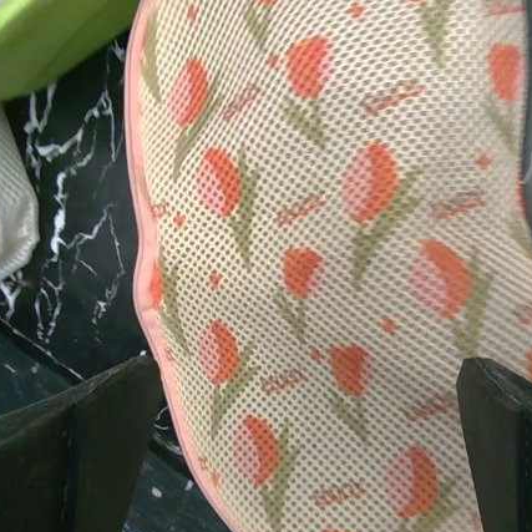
Prompt: Within the frame, could more equal-width items be lined up side by side to the right of the basket @ x=38, y=36 than to its left?
Response: yes

Prompt: Should someone behind the camera, looking the same way, grab the basket @ x=38, y=36 with their right or left hand to avoid reaching across their body?
Response: left

